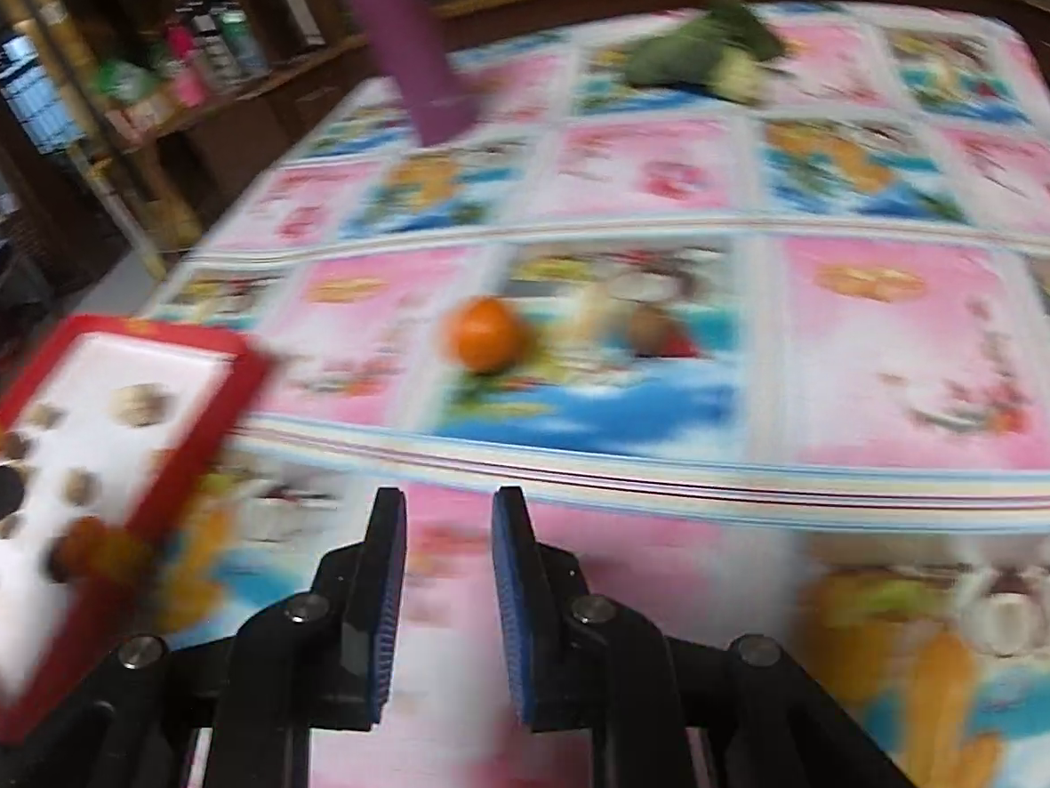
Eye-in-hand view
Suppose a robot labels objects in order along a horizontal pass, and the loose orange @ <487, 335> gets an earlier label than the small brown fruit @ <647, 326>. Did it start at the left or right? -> left
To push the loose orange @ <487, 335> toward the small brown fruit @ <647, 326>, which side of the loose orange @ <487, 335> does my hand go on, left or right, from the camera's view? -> left
